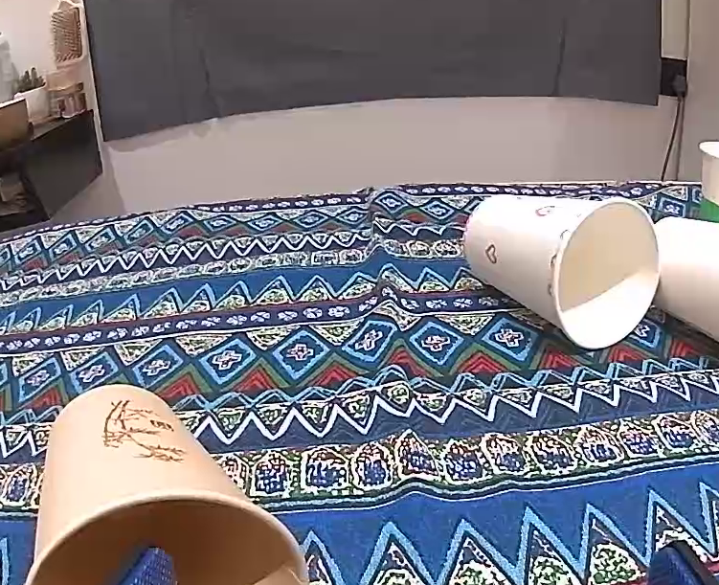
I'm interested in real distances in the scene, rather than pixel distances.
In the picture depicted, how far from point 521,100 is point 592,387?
1.013 m

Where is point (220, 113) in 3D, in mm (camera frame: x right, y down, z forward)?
(-269, -351, 1088)

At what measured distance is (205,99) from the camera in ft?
3.517

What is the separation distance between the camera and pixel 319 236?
16.84 inches

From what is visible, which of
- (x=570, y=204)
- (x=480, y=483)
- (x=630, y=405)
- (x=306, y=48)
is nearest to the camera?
(x=480, y=483)

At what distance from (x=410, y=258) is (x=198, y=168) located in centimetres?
85.6

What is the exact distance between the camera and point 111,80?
1.036 metres

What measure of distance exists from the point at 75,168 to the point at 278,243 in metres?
0.747

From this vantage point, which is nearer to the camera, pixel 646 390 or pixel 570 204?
pixel 646 390

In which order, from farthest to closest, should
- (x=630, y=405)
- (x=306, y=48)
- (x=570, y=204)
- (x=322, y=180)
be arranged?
(x=322, y=180) → (x=306, y=48) → (x=570, y=204) → (x=630, y=405)

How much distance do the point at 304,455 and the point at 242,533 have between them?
0.225 feet

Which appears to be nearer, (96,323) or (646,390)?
(646,390)

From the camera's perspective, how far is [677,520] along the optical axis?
0.554ft

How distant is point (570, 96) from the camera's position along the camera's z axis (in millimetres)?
1128

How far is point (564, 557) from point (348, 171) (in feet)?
3.461

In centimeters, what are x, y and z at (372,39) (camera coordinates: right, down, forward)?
(1.8, -48.2, 104.8)

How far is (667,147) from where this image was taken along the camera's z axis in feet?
3.881

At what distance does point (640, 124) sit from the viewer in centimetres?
116.1

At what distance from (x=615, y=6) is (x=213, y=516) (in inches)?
49.28

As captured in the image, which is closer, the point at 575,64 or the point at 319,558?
the point at 319,558

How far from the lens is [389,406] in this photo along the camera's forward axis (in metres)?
0.236

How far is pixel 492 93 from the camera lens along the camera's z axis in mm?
1113

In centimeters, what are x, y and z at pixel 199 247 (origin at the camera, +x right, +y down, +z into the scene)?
(-11.7, -3.5, 42.2)
